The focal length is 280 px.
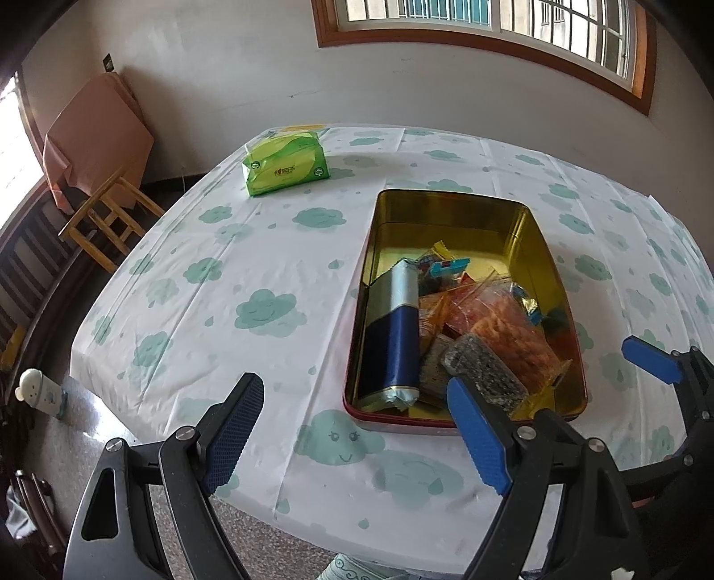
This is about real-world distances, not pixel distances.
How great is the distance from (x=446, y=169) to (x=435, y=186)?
0.06 meters

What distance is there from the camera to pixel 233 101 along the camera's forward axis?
1.14 meters

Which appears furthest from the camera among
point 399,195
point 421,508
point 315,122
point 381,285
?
point 315,122

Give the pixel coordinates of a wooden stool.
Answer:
(107, 218)

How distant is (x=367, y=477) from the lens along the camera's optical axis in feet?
0.56

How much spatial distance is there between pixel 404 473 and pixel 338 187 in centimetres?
37.3

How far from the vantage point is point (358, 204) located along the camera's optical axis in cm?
35.5

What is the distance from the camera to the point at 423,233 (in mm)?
308

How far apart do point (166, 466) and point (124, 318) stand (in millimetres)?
357

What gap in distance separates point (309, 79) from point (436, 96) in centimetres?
59.8

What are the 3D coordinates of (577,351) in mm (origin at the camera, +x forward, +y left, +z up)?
(156, -167, -36)

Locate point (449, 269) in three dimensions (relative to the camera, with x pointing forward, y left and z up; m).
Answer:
(0.221, -0.079, 0.029)

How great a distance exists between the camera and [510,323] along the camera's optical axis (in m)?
0.17

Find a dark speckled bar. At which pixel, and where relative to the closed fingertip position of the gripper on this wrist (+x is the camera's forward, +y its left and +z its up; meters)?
(486, 370), offset (0.021, -0.080, -0.006)

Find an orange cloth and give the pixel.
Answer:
(98, 134)

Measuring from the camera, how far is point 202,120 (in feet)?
4.16

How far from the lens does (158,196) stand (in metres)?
1.83

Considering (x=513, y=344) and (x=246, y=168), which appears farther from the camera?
(x=246, y=168)

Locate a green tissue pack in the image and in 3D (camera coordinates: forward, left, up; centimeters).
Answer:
[285,163], at (37.2, 10.6, 21.4)

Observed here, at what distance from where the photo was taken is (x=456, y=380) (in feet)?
0.35

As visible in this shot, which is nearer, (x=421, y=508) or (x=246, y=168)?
(x=421, y=508)
